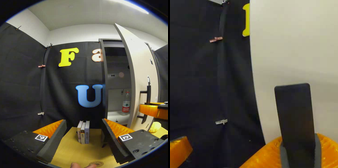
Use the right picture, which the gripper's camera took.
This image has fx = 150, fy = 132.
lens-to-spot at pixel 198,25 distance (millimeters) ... 988
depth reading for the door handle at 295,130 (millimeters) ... 115
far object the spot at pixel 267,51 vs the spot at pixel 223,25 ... spot at pixel 223,25
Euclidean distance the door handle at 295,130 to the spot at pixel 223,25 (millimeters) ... 1030
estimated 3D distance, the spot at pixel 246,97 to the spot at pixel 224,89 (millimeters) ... 177
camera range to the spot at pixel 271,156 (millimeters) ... 106
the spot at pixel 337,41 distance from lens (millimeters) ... 108
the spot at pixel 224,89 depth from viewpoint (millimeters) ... 1007
